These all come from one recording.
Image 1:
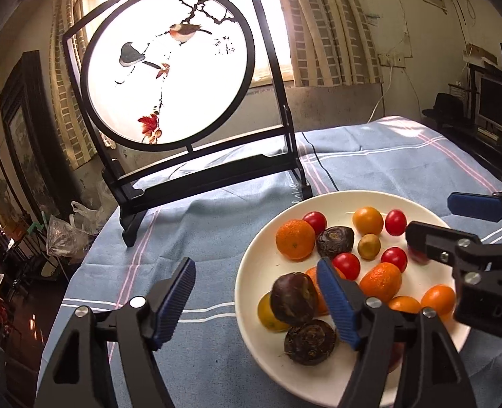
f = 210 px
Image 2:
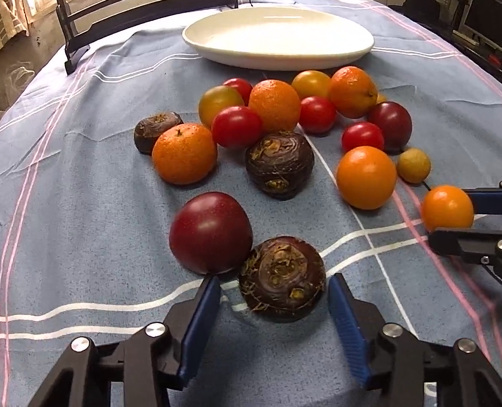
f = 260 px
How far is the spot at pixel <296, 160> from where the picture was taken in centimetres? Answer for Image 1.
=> about 32.8 centimetres
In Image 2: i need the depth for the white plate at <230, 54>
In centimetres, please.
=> about 23.1 centimetres
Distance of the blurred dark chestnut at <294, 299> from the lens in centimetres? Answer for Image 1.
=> about 13.3 centimetres
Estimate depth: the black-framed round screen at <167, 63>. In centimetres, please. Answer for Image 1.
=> about 25.3 centimetres
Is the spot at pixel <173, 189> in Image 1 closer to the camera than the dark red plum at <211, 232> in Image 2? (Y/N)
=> N
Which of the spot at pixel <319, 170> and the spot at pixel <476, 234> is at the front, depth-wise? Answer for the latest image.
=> the spot at pixel <476, 234>
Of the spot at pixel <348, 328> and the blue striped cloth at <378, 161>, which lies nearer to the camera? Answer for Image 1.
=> the spot at pixel <348, 328>
